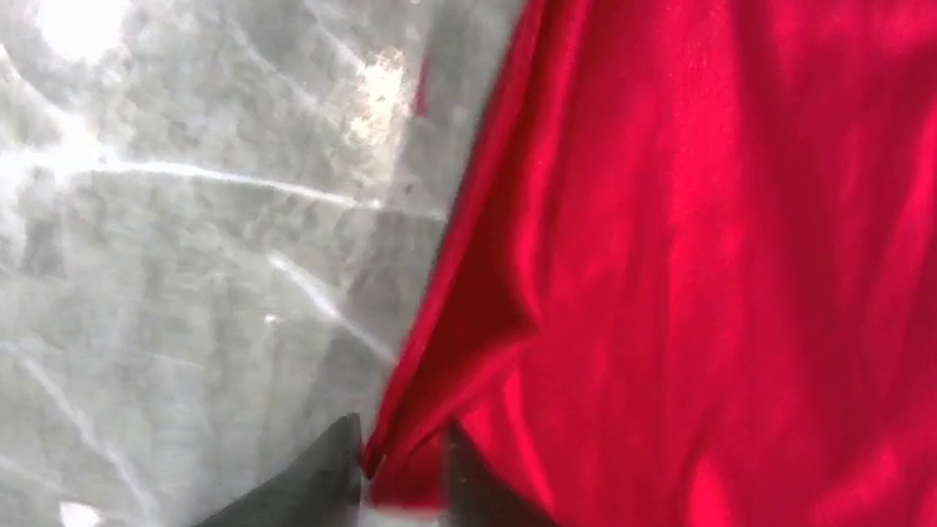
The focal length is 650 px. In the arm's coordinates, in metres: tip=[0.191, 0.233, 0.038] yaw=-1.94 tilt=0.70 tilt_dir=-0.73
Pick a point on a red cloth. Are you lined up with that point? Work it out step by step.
Red cloth: pixel (677, 327)
Where the gripper would land if lowered vertically: (369, 398)
Error right in the picture ≈ 0.091 m
Error up in the picture ≈ 0.016 m
Picture right, in the arm's axes = (cos(yaw), sin(yaw)) = (cos(-1.94), sin(-1.94)) = (-0.361, -0.933)
Picture up, in the arm's axes = (-sin(yaw), cos(yaw)) = (0.933, -0.361)
Move = error right · picture right + error up · picture up = 0.091 · (-0.361, -0.933) + 0.016 · (0.933, -0.361) = (-0.018, -0.091) m
Target = tip + move = (0.191, 0.233) + (-0.018, -0.091) = (0.173, 0.142) m
Distance to move = √((-0.018)² + (-0.091)²) = 0.093 m
Lined up (within 0.02 m)? 0.093 ≥ 0.02, so no
